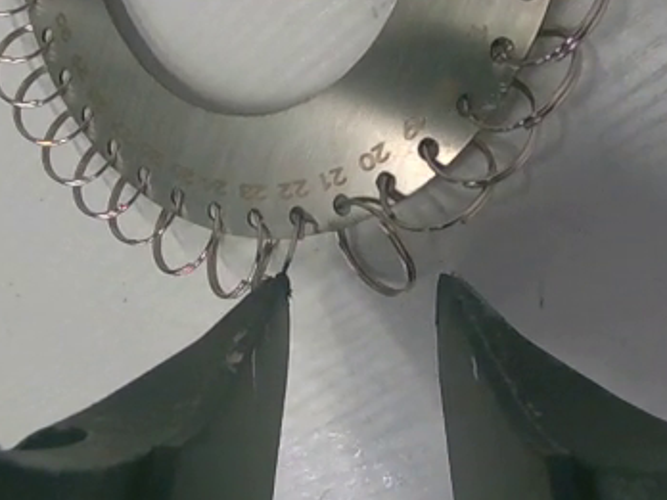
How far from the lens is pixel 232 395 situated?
9.2cm

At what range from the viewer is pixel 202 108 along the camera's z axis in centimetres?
17.2

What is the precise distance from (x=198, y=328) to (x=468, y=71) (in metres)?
0.095

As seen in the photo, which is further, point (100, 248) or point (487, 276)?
point (100, 248)

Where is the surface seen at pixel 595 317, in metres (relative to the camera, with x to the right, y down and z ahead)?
(0.049, 0.013, 0.138)

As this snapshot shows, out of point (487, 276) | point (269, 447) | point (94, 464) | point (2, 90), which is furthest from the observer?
point (2, 90)

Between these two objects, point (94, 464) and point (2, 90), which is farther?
point (2, 90)

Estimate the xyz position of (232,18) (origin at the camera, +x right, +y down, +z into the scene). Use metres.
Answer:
(-0.022, -0.051, 0.164)

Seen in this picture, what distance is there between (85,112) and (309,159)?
0.069 metres

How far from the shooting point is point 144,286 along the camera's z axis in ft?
0.642

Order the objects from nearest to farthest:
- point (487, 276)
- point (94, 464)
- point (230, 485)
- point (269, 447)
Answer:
point (94, 464), point (230, 485), point (269, 447), point (487, 276)

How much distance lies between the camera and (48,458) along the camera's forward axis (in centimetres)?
6.7

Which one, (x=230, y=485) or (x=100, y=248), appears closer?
(x=230, y=485)

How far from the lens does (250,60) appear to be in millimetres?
164

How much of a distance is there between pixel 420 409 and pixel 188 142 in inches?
3.17

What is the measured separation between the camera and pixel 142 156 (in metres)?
0.185

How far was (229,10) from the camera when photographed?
0.164 meters

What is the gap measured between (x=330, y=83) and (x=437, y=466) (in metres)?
0.085

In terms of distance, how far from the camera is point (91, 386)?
215 millimetres

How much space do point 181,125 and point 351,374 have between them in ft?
0.230

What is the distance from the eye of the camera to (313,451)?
0.180 meters

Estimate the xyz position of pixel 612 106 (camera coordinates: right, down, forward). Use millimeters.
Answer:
(49, -25, 128)

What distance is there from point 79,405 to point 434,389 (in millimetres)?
112
